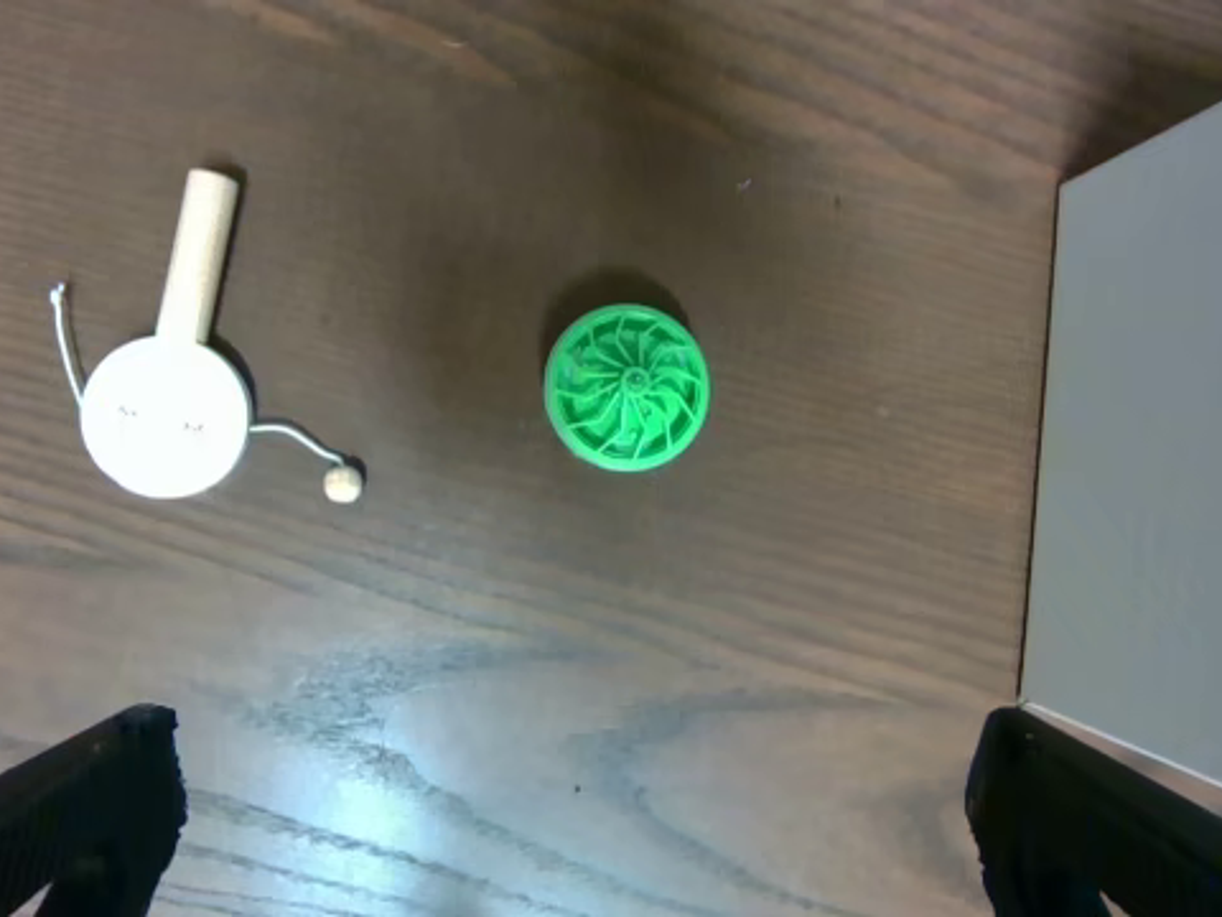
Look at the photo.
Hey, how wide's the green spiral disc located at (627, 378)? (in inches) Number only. 2.0
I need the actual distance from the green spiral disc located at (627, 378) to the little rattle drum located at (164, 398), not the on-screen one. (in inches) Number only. 5.7
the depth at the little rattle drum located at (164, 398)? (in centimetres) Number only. 25.7
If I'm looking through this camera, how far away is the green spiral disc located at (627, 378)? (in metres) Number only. 0.251
